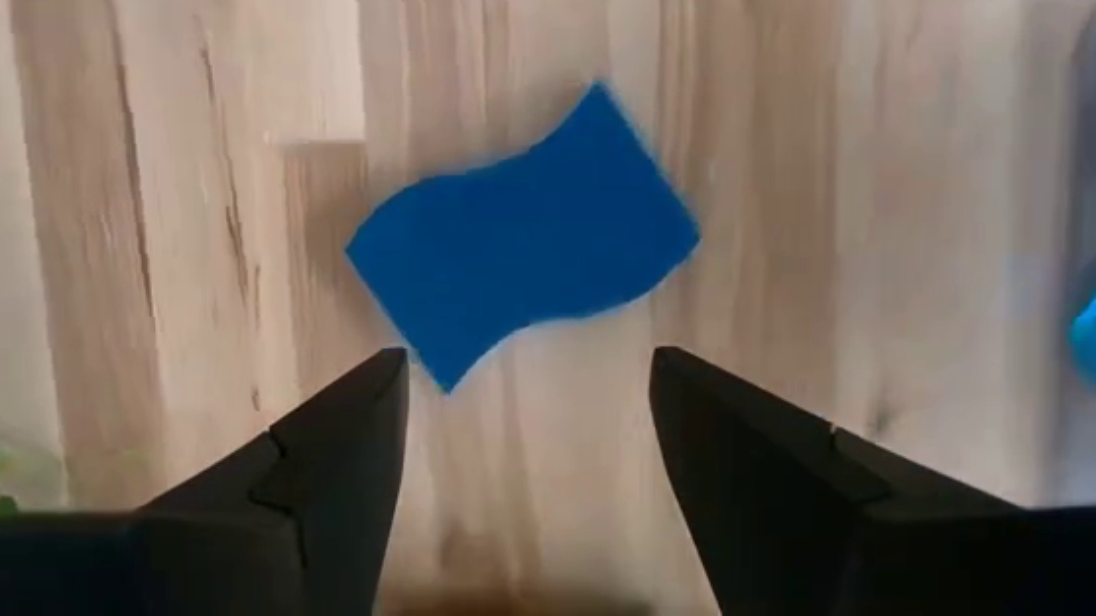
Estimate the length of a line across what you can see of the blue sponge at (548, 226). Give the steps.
Real size ≈ 10.0 cm
Edges: (390, 314), (656, 168)
Apparent size = √((656 − 390)² + (314 − 168)²) = 303 px
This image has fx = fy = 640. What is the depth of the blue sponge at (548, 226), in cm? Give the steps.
Depth = focal length × real size / apparent size = 640 × 10.0 / 303 = 21.1 cm
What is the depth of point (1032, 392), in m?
0.22
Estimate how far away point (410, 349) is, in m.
0.23
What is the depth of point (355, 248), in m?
0.21
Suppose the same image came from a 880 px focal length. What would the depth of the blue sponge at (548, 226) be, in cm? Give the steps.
Depth = focal length × real size / apparent size = 880 × 10.0 / 303 = 29.0 cm
